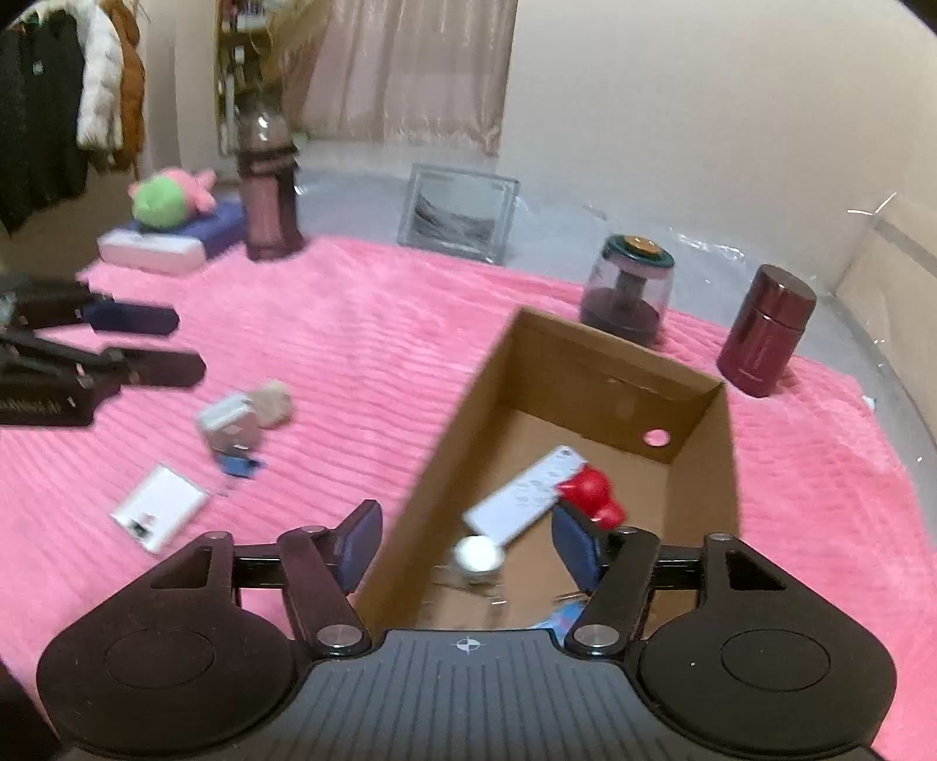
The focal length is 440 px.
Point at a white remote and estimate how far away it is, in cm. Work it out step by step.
Pixel: (522, 498)
Opposite edges: (514, 478), (543, 514)
Apparent span = sqrt((543 - 514)^2 + (514 - 478)^2) = 46 px
True span ≈ 4.3 cm
Depth = focal length * true span / apparent span = 440 * 4.3 / 46 = 41.1 cm
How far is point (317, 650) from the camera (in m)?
0.05
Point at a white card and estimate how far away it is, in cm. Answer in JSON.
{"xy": [158, 507], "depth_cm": 35.7}
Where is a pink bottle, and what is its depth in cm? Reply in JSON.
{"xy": [267, 182], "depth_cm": 67.5}
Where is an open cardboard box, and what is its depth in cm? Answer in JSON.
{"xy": [609, 363], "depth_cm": 40.1}
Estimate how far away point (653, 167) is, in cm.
108.4
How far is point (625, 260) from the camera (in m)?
0.55
